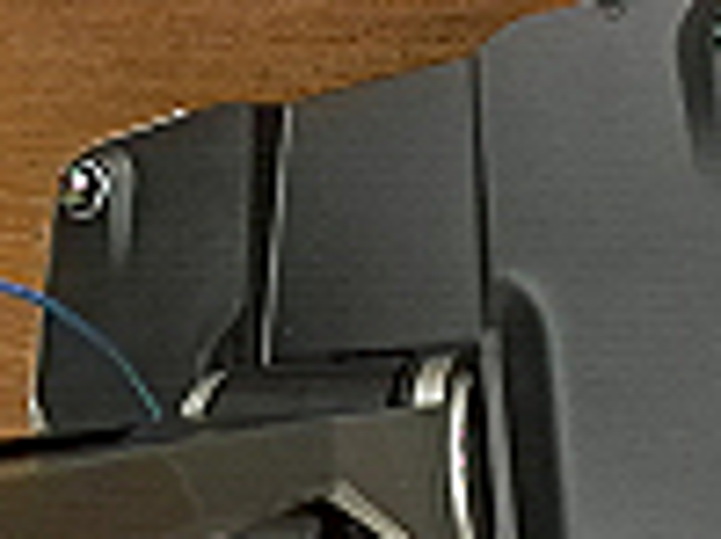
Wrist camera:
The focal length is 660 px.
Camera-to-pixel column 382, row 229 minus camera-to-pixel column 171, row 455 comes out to thirteen inches.
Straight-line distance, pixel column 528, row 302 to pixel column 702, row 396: four inches.
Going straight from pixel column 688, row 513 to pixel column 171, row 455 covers twelve inches.
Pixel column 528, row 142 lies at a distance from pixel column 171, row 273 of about twelve inches.
